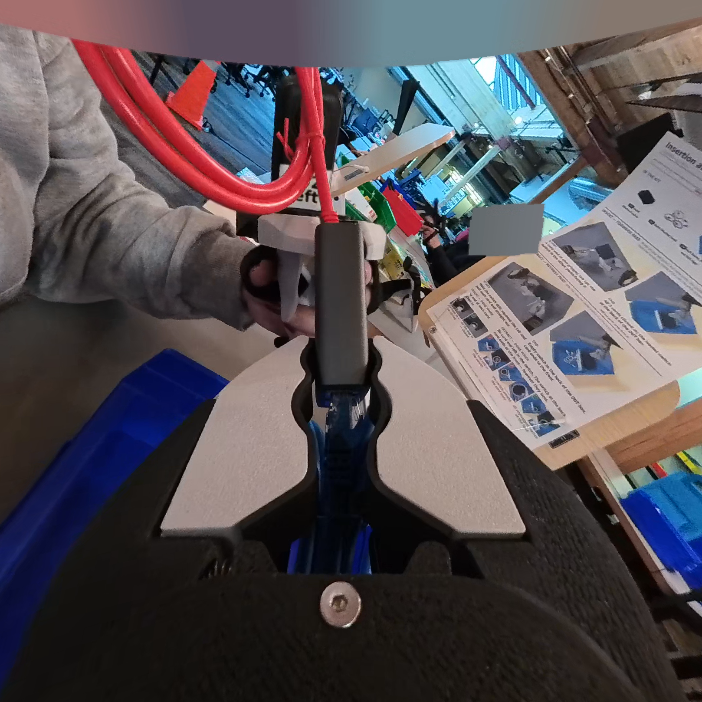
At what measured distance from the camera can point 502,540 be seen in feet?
0.202

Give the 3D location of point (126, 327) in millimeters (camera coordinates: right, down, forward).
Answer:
(-243, -23, 371)

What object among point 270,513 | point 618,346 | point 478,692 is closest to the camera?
point 478,692

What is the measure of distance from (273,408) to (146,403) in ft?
0.820

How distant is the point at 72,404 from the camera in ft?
0.939

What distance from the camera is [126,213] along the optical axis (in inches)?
12.21

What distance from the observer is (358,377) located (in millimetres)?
110

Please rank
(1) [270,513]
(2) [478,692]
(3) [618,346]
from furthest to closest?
(3) [618,346]
(1) [270,513]
(2) [478,692]

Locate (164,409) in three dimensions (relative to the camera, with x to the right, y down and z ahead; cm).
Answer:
(-15.9, 5.1, 29.1)

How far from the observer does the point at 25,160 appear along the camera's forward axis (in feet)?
0.695

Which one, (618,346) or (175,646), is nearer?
(175,646)

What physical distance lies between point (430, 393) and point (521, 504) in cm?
3.6

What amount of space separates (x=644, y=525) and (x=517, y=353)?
1524mm

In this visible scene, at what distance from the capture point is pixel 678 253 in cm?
50.9

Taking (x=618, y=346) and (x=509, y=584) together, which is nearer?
(x=509, y=584)

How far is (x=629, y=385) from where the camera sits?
18.72 inches

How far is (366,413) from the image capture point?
11.6 cm

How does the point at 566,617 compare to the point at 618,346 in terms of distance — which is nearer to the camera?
the point at 566,617

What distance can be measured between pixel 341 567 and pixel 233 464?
53mm

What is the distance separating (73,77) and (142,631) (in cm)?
33.9

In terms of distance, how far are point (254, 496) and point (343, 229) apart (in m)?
0.089

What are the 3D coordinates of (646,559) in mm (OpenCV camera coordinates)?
(1090, 776, 1293)

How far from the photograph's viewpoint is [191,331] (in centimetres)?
43.5
